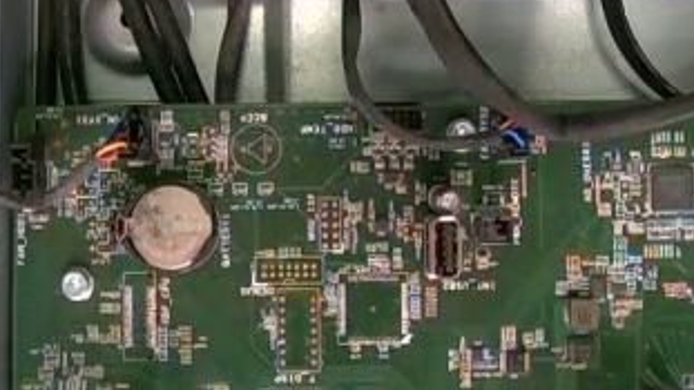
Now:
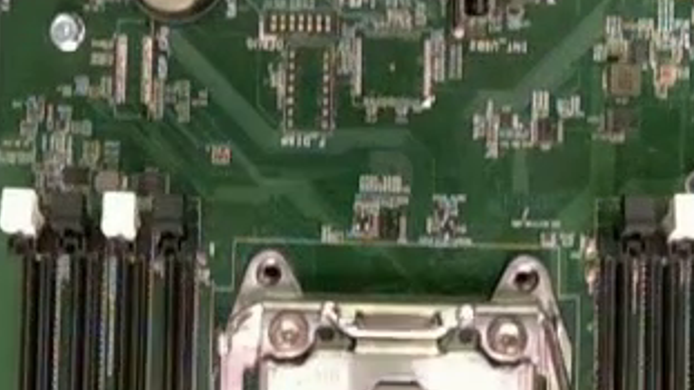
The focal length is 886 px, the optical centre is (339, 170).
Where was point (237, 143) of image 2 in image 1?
[235, 382]
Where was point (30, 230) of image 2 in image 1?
out of view
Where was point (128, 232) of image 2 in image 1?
out of view
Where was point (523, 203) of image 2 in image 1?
out of view
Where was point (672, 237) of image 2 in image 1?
out of view
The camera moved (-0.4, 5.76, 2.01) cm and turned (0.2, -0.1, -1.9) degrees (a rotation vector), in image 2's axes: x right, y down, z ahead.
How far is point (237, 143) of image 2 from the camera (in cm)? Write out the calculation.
Same point in image 1: (235, 382)
Lens distortion: small
Corrected for the turn = (235, 382) rotated by (-0.2, 0.1, 1.9) degrees = (229, 382)
Parallax in y = 382 − 143 = 239 px
Pixels from centre = 382 − 170 = 212 px
Depth = (focal length × move down − pixels from centre × move ahead) ÷ parallax = (886 × 5.76 − 212 × 2.01) ÷ 239 = (5103.36 − 426.12) ÷ 239 = 4677.24 ÷ 239 = 19.6 cm
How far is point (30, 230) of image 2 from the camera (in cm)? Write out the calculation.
Same point in image 1: out of view, so can't triangulate
Estimated depth ≈ 17.9 cm
